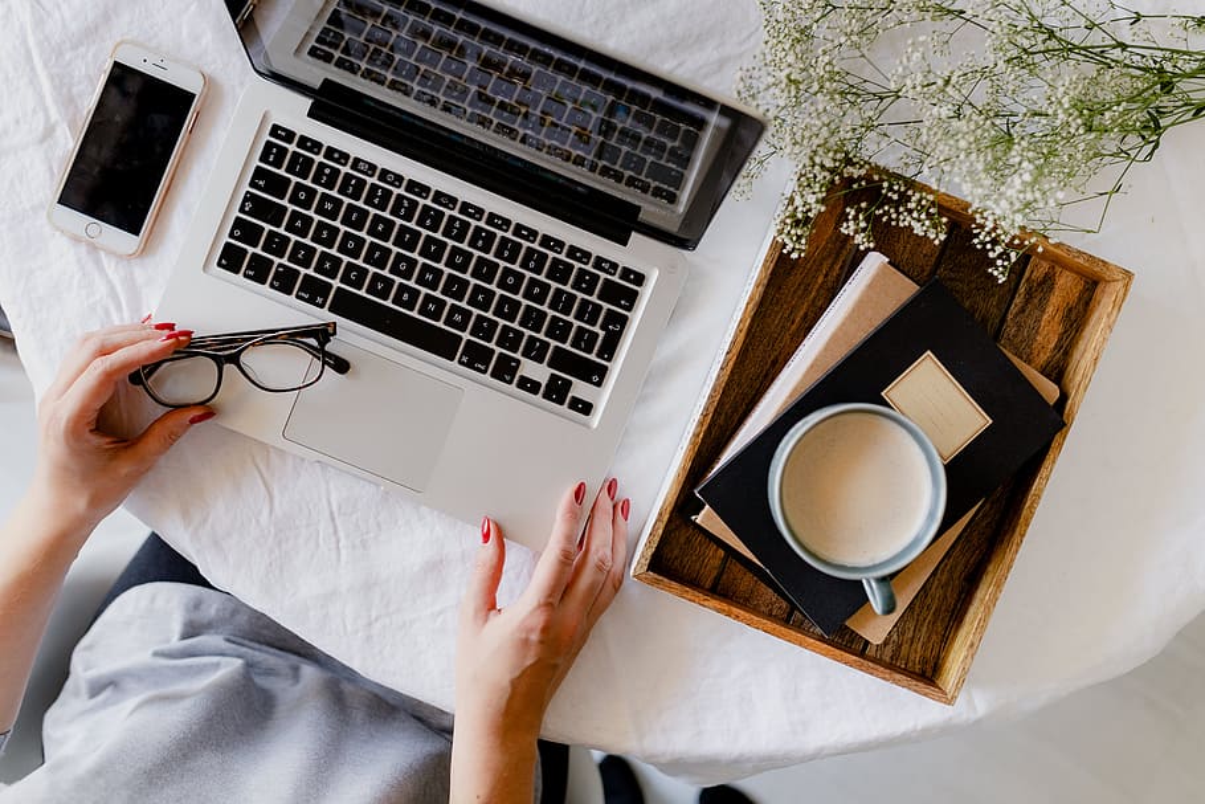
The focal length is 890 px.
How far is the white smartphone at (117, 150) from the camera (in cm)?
81.2
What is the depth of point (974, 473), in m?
0.72
